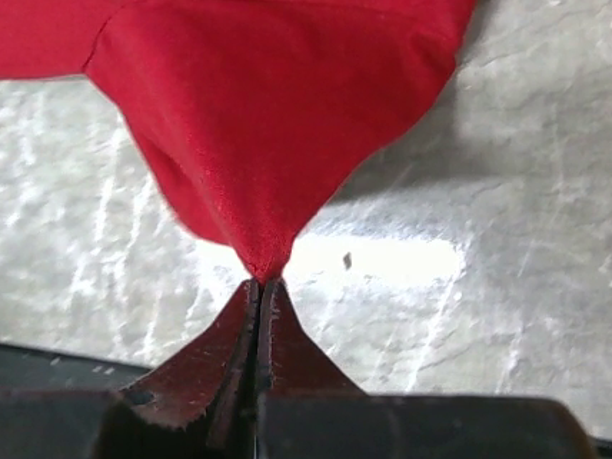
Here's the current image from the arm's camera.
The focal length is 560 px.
<question>Guess how far the surface at (393, 96) is from the lens.</question>
<answer>23.3 cm</answer>
<question>From where this photo was taken, how far away is the surface at (403, 55)?</question>
<answer>23.7 cm</answer>
<question>Am I right that the surface at (45, 192) is closer to the camera than the surface at (435, 288), or not? (yes/no)</question>
<answer>No</answer>
<question>Estimate the distance between the camera and the surface at (198, 428).</question>
<answer>5.1 cm</answer>
<question>What is the depth value of the surface at (358, 236)?</question>
<answer>27.2 cm</answer>
<question>Between the surface at (403, 55) and the surface at (119, 226), how far is it?</question>
<answer>20.0 cm</answer>
<question>So how far away from us is the surface at (119, 226) in this picture?</question>
<answer>34.1 cm</answer>
<question>What's the straight distance from the surface at (45, 192) over to the surface at (393, 96)?</question>
<answer>25.0 cm</answer>
